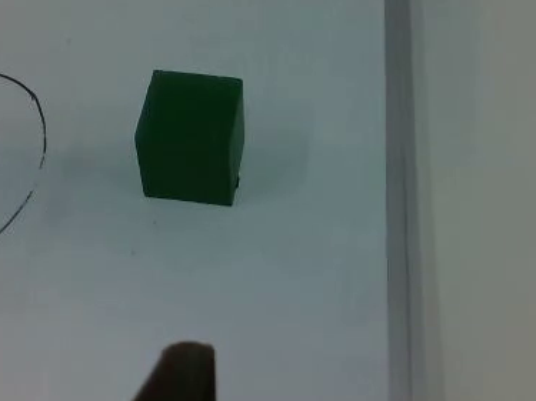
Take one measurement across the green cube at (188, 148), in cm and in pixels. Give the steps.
Real size ≈ 6.7 cm
Edge pixels: (183, 199), (196, 74)
Size in pixels = √((196 − 183)² + (199 − 74)²) = 126 px
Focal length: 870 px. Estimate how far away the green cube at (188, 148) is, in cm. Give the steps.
Depth = focal length × real size ÷ size in pixels = 870 × 6.7 ÷ 126 = 46.3 cm
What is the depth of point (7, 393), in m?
0.406
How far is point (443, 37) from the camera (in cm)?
55.6
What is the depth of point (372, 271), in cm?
44.2
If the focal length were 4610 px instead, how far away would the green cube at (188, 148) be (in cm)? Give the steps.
Depth = focal length × real size ÷ size in pixels = 4610 × 6.7 ÷ 126 = 245.1 cm
